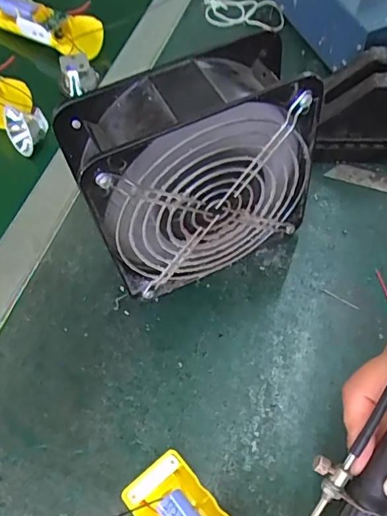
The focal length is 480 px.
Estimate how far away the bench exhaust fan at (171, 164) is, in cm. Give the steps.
Opposite edges: (79, 189), (323, 83)
True size ≈ 18.1 cm
Size in pixels = √((323 − 79)² + (189 − 83)²) = 266 px
Distance from the camera = focal length × true size ÷ size in pixels = 480 × 18.1 ÷ 266 = 32.7 cm
